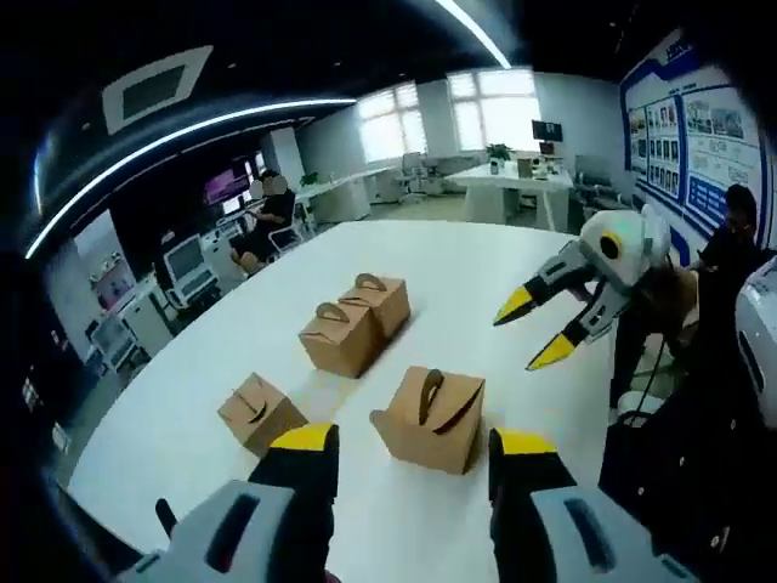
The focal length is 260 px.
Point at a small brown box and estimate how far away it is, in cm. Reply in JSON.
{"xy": [344, 340], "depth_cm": 38.0}
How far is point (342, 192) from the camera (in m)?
3.878
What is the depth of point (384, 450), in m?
0.308
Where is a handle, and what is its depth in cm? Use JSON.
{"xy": [432, 381], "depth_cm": 26.3}
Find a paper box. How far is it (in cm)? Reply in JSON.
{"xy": [427, 428], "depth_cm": 22.8}
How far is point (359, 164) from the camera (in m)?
4.834
